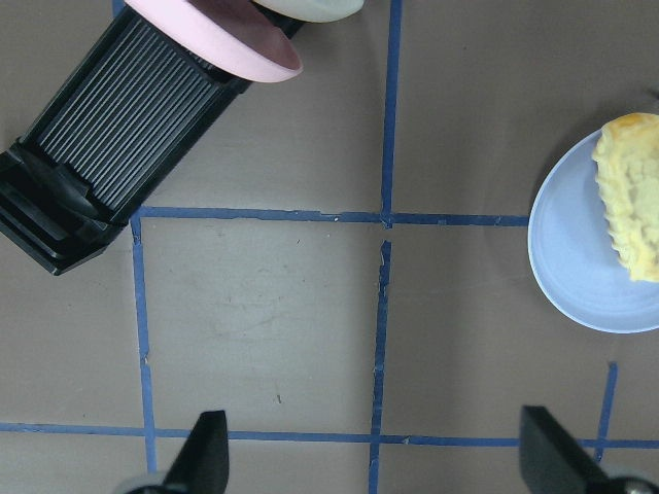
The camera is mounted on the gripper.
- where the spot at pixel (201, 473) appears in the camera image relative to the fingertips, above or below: below
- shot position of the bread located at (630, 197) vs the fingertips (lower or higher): higher
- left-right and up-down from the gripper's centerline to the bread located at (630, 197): right by 23.4 centimeters / up by 7.3 centimeters
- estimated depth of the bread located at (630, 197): 39.7 centimeters
